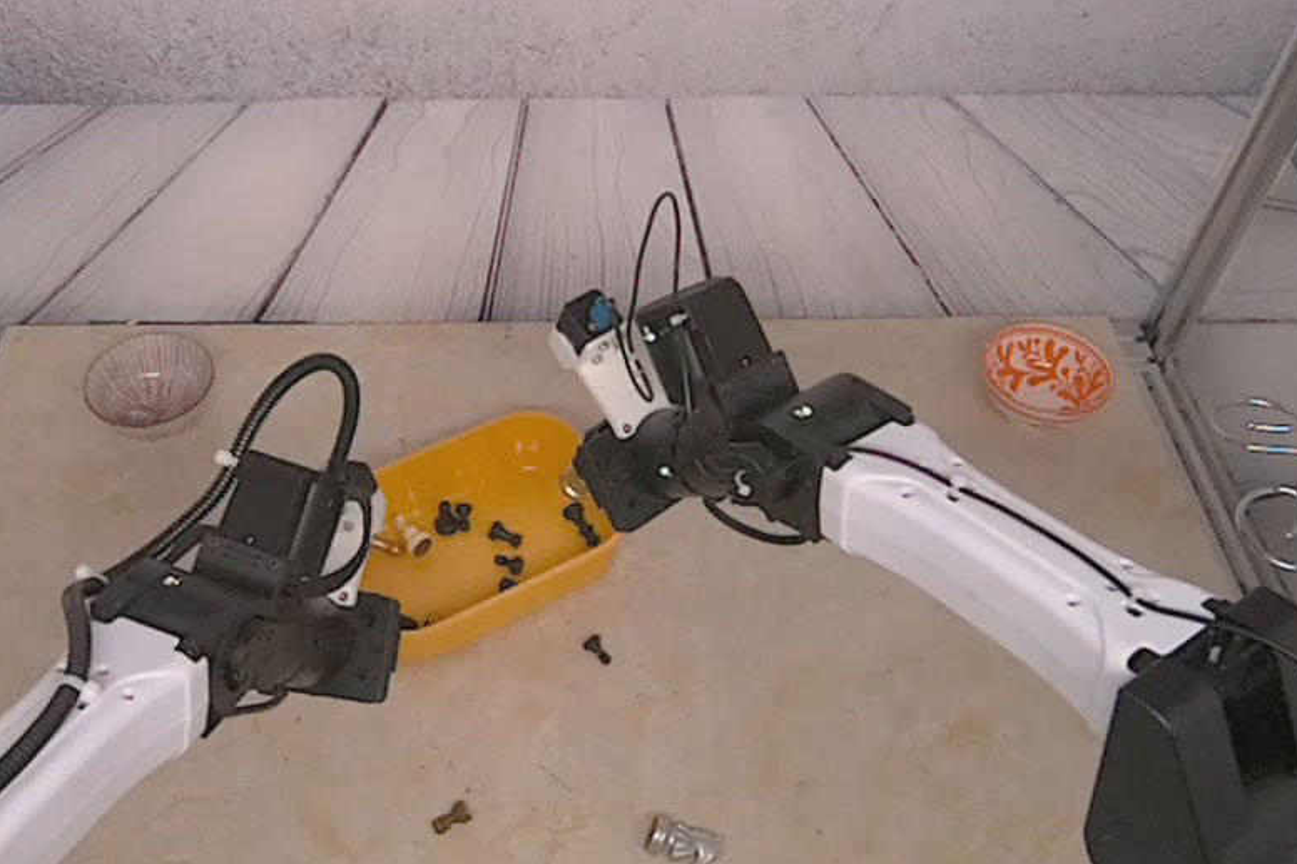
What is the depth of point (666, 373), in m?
0.723
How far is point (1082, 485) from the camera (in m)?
1.119
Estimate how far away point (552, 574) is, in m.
0.986
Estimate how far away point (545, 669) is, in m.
1.003
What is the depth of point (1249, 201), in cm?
111.7
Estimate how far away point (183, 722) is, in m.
0.582
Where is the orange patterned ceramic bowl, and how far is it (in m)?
(1048, 376), 1.163 m
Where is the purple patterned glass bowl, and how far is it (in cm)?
(147, 378), 116.7 cm
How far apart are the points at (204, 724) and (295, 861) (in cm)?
34.4
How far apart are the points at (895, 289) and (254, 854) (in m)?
0.792
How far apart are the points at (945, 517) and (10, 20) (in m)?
0.835
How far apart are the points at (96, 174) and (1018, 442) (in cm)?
85.7
